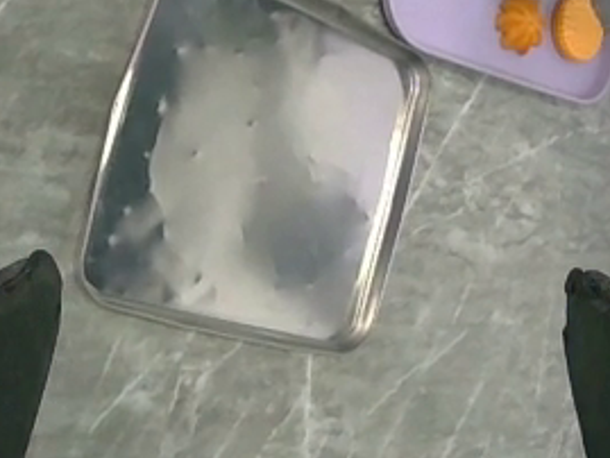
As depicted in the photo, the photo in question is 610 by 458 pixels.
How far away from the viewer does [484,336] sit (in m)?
0.598

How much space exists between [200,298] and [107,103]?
0.367ft

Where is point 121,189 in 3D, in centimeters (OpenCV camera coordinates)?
(-8.9, -2.0, 43.8)

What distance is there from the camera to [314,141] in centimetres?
50.0

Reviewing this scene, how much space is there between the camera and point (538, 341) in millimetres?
631

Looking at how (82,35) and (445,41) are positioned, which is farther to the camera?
(445,41)

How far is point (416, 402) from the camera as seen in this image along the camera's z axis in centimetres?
56.6

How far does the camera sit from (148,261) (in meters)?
0.450

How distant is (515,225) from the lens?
1.991 feet

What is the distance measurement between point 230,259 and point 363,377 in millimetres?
122

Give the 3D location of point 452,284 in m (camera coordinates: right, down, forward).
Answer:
(0.096, 0.036, 0.576)

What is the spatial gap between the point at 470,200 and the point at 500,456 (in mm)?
182

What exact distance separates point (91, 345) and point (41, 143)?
10.1 centimetres

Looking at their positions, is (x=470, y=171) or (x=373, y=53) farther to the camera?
(x=470, y=171)

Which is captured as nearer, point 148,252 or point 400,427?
point 148,252

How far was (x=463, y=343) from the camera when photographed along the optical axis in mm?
586

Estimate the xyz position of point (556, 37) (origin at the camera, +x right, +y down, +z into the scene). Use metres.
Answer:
(0.175, -0.133, 0.604)

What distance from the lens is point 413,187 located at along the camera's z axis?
55.0 cm

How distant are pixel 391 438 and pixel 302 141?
197 millimetres

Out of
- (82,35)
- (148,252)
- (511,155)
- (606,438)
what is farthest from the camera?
(511,155)

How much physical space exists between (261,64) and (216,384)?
0.173m

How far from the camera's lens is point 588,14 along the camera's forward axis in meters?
0.613

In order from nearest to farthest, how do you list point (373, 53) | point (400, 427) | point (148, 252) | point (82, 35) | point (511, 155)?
point (82, 35) → point (148, 252) → point (373, 53) → point (400, 427) → point (511, 155)
